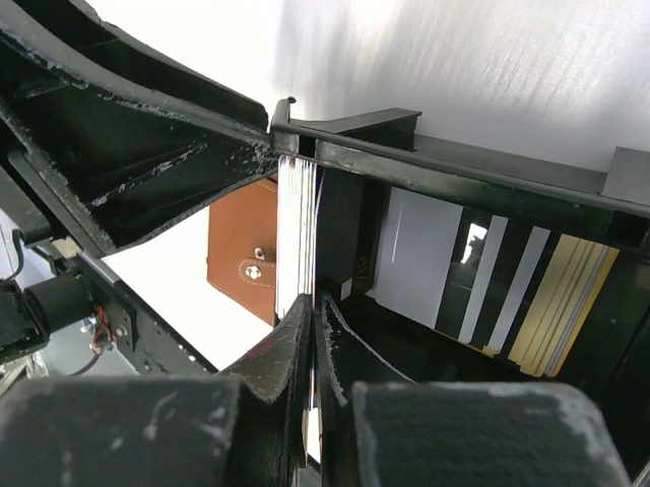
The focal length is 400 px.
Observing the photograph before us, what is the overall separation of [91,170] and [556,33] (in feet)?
0.574

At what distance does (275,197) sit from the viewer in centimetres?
24.0

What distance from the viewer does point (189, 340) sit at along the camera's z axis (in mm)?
403

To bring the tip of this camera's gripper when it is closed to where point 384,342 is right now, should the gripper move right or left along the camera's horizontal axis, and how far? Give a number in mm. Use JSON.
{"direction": "right", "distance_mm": 35}

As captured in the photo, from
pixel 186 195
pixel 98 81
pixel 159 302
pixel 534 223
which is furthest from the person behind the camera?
pixel 159 302

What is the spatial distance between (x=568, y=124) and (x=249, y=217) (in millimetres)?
182

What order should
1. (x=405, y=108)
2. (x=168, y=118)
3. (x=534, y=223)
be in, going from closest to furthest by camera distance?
(x=534, y=223) < (x=168, y=118) < (x=405, y=108)

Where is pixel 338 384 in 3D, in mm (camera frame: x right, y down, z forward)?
(2, 24, 69)

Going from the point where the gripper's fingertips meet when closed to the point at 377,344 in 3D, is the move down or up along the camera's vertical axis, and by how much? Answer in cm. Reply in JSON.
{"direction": "down", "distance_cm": 3.0}

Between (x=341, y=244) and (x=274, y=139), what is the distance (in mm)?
60

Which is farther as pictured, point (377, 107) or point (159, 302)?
point (159, 302)

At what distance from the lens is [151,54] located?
168 millimetres

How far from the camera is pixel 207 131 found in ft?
0.493

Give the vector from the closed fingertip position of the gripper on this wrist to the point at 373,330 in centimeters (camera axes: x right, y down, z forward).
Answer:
(3.0, 2.5, 6.7)

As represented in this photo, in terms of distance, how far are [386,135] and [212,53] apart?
0.153m

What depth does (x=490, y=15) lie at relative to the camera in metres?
0.152

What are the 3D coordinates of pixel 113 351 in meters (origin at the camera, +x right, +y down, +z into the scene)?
(-0.289, 0.143, 0.538)

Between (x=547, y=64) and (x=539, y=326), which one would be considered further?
(x=539, y=326)

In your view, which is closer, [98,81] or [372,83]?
[98,81]

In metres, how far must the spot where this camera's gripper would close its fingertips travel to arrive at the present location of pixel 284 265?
0.023

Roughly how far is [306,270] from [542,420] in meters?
0.130

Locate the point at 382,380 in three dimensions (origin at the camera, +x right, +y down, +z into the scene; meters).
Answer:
(0.011, 0.025, 0.073)

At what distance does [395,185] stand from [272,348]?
0.194ft

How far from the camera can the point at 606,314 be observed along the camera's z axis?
0.530ft

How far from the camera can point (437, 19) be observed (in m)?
0.164

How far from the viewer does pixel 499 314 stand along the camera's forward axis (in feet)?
0.626

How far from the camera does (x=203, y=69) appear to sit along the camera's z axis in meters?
0.257
